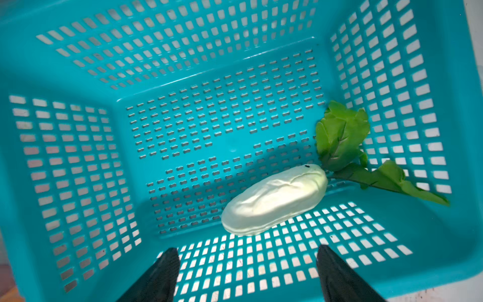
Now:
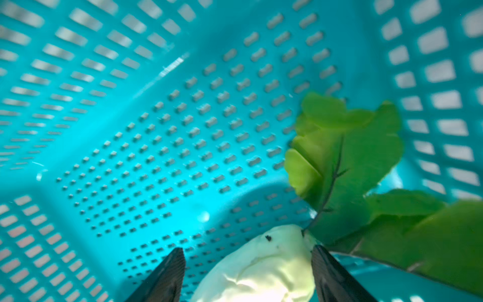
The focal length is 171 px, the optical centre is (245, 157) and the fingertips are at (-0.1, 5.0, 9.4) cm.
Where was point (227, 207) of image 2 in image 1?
[248, 145]
